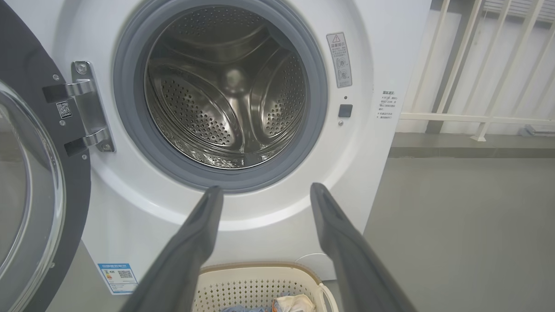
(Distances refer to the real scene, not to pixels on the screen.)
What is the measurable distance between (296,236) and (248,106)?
1.242 ft

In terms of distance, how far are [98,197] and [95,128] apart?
0.125m

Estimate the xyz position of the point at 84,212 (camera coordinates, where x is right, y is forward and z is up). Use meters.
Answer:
(-0.270, 0.305, -0.079)

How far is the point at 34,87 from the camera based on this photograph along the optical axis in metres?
0.217

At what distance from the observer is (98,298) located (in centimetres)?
49.2

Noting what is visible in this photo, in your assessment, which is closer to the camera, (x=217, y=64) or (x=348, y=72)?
(x=348, y=72)

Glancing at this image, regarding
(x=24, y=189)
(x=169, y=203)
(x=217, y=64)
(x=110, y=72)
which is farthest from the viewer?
(x=217, y=64)

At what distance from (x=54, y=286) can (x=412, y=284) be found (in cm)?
71.8

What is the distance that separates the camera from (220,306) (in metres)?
0.486

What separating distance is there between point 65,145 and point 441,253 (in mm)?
898

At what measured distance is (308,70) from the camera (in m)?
0.332

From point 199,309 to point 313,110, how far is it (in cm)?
45.0

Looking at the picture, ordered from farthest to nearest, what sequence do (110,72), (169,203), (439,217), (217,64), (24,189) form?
(439,217)
(217,64)
(169,203)
(110,72)
(24,189)

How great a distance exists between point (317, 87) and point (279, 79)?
0.312 metres

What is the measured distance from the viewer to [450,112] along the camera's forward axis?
51.52 inches

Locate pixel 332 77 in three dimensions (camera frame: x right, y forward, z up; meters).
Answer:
(0.082, 0.343, 0.118)

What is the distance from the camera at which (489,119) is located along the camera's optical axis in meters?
1.278

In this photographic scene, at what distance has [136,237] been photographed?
41.3cm

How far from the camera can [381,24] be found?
0.983ft

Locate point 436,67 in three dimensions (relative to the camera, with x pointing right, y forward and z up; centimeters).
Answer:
(84.7, 120.0, 47.2)

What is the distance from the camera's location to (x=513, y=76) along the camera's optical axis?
117.0cm

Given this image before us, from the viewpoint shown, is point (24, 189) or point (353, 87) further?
point (353, 87)

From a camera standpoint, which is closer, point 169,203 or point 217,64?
point 169,203
